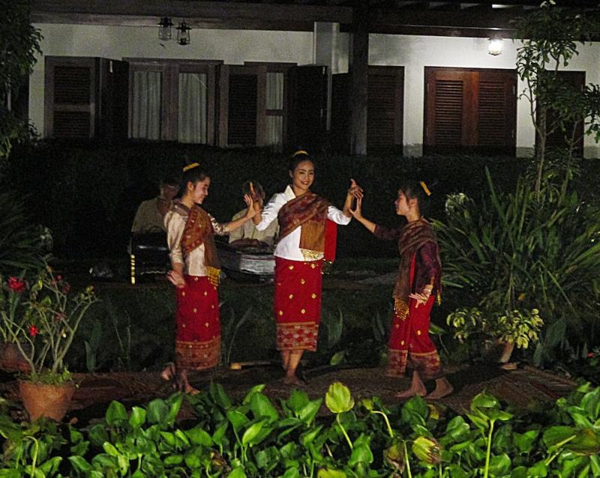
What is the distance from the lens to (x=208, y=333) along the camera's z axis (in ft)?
26.5

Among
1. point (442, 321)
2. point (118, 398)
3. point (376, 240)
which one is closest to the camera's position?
point (118, 398)

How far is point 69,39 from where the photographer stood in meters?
17.0

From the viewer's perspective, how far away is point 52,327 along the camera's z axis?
7398 millimetres

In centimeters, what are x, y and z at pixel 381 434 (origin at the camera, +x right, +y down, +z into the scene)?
(34, 81, 559)

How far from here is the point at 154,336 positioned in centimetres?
1018

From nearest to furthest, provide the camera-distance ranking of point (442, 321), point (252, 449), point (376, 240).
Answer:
point (252, 449) < point (442, 321) < point (376, 240)

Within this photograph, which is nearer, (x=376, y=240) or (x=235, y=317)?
(x=235, y=317)

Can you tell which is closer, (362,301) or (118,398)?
(118,398)

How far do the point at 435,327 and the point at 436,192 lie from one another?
261 inches

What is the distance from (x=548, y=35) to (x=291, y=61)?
728 centimetres

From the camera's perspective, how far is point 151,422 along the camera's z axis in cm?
550

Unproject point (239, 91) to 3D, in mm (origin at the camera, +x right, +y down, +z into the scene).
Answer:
(-775, -1893, 17375)

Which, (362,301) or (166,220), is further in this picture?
(362,301)

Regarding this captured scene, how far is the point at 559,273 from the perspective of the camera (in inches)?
394

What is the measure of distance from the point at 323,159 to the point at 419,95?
2.47m

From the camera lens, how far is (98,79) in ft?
55.2

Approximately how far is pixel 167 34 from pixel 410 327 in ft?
30.3

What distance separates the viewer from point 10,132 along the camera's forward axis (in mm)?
10297

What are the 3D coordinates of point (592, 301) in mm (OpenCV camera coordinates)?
(2173, 466, 10062)

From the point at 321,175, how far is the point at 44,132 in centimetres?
365

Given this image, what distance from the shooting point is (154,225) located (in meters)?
12.6

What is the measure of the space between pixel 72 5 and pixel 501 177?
5.54 meters
